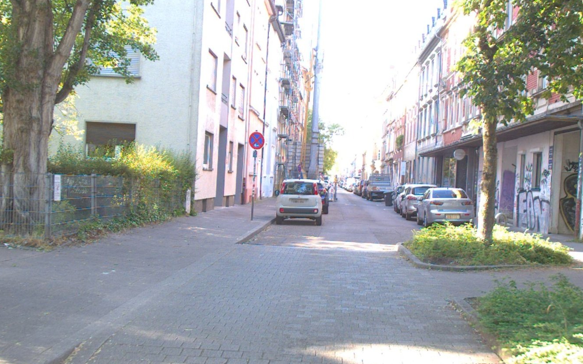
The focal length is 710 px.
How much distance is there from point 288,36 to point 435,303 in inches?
2205

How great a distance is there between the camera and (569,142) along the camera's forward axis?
24.0m

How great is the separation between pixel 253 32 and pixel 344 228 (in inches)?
666

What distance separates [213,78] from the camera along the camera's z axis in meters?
26.6

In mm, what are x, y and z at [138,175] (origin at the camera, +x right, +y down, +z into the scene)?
(-3623, -150, 16639)

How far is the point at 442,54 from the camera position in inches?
1955

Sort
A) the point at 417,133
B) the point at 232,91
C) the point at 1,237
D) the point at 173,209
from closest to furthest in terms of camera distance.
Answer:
the point at 1,237 → the point at 173,209 → the point at 232,91 → the point at 417,133

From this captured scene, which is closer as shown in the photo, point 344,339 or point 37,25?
point 344,339

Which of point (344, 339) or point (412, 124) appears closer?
point (344, 339)

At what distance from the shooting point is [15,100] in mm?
13219

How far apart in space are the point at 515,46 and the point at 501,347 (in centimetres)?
885

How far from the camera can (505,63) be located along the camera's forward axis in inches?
545

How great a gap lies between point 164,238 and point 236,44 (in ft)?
59.6

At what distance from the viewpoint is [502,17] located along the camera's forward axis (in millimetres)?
14786

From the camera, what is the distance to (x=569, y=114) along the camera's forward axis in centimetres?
2106

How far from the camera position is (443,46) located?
50.2 metres

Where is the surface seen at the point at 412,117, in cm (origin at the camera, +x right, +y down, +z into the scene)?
(1163, -596, 6819)

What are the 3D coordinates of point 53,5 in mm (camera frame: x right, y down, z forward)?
(-4463, -3154, 13201)

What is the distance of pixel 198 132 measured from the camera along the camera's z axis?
23.4 m

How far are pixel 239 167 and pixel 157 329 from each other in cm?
3017

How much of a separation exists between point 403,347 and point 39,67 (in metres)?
9.64

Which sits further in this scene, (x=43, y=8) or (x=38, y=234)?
(x=43, y=8)

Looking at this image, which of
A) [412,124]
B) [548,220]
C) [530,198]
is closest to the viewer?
[548,220]
